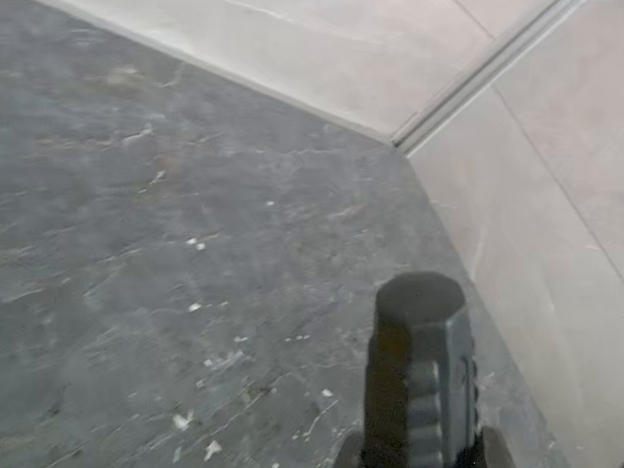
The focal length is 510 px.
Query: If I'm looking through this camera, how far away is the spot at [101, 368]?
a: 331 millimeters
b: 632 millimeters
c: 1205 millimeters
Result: a: 331 millimeters
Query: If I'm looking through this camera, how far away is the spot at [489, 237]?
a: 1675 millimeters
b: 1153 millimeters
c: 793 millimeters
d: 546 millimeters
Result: c: 793 millimeters
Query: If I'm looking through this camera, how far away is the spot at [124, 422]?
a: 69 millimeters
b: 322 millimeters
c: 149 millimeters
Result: b: 322 millimeters
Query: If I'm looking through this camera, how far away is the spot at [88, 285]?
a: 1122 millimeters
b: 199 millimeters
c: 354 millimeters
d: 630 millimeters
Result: c: 354 millimeters
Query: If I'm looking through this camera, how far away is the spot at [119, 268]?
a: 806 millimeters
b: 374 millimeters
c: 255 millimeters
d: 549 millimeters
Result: b: 374 millimeters
